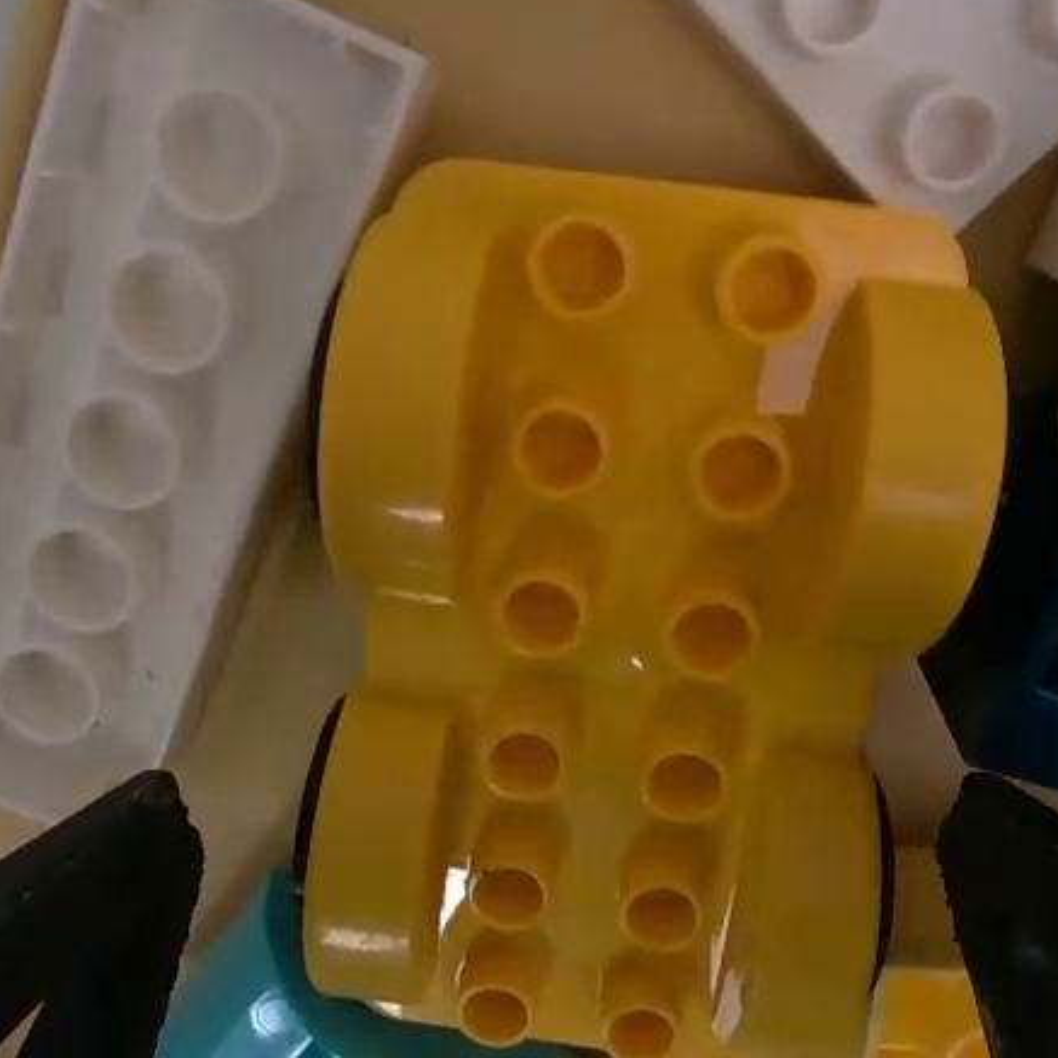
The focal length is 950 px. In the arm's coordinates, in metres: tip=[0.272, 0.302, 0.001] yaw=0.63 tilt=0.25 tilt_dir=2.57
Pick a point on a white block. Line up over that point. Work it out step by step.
White block: pixel (124, 383)
Spot straight below the gripper: (567, 800)
Offset right in the image ≈ -0.050 m
Offset up in the image ≈ 0.042 m
Image right, in the arm's axes = (cos(yaw), sin(yaw)) = (cos(0.63), sin(0.63)) = (0.808, 0.589)
Image up, in the arm's axes = (-sin(yaw), cos(yaw)) = (-0.589, 0.808)
Move = offset right × image right + offset up × image up = -0.050 × (0.808, 0.589) + 0.042 × (-0.589, 0.808) = (-0.065, 0.004) m
New position = tip + move = (0.272, 0.302) + (-0.065, 0.004) = (0.207, 0.306) m
Length of the move = √((-0.065)² + 0.004²) = 0.065 m
Lined up already (within 0.02 m)? 0.065 ≥ 0.02, so no
